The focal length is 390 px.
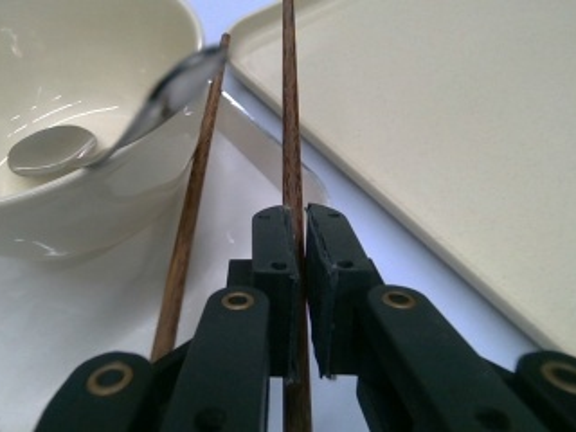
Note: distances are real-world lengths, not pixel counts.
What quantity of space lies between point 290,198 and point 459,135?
4.64 inches

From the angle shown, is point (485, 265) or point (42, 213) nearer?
point (42, 213)

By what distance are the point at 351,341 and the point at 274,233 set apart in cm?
2.9

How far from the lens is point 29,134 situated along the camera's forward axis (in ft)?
0.547

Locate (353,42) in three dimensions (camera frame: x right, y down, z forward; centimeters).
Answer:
(3.8, -10.3, 23.5)

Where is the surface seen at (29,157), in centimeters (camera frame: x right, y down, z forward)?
(-10.7, -2.4, 15.2)

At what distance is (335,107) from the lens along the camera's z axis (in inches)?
8.03

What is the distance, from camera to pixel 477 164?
18.5 centimetres

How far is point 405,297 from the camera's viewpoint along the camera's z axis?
0.240ft

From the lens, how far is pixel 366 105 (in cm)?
20.5

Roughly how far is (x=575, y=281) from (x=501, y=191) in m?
0.044

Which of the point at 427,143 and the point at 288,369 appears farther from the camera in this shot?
the point at 427,143

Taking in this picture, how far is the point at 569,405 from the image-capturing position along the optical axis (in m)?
0.054

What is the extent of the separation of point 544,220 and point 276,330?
143 mm

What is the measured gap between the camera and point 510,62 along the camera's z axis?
22.7 cm

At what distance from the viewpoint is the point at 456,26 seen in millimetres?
246

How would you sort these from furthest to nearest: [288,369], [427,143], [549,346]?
[427,143]
[549,346]
[288,369]

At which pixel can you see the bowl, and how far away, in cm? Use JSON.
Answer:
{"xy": [9, 117], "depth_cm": 16.1}
